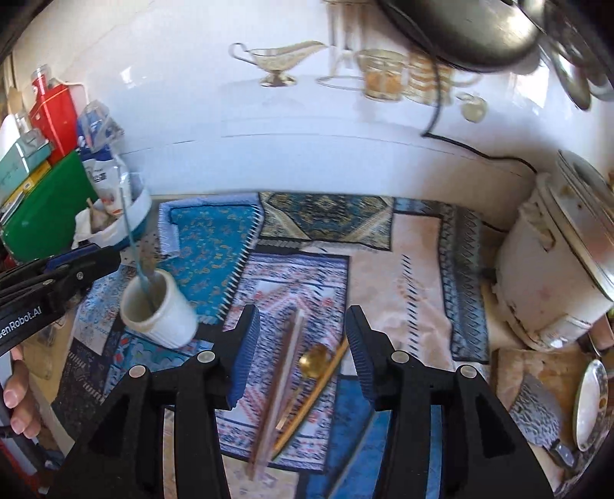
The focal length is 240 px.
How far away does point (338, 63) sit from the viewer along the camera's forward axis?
0.769 ft

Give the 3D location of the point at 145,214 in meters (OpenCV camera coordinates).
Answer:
(-0.325, -0.082, 0.416)

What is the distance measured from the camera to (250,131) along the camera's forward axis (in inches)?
13.42

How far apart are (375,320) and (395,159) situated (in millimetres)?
247

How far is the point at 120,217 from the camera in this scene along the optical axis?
1.162ft

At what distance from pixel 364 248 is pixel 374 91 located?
25.4 centimetres

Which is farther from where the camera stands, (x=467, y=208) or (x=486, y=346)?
(x=467, y=208)

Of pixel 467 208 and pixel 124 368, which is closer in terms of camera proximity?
pixel 124 368

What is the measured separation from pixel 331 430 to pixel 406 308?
0.671 ft

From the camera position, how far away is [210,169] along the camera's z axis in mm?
413

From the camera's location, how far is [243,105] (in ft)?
1.001

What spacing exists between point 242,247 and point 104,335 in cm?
32.8

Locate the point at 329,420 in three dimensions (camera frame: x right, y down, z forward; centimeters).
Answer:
(3.7, 20.5, 23.8)

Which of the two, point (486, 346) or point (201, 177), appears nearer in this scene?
point (486, 346)

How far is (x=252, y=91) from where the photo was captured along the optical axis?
0.285 m

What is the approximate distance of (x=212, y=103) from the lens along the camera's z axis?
305mm

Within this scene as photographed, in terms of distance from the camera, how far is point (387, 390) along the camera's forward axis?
0.064m

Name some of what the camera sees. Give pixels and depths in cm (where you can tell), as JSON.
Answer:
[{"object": "white cup", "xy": [161, 315], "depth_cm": 24.4}, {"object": "plate", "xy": [591, 403]}, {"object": "white rice cooker", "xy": [557, 269]}, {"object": "gold spoon", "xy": [313, 365], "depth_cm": 27.6}, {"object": "cleaver", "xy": [537, 415]}, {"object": "thin blue stick", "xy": [137, 257]}]
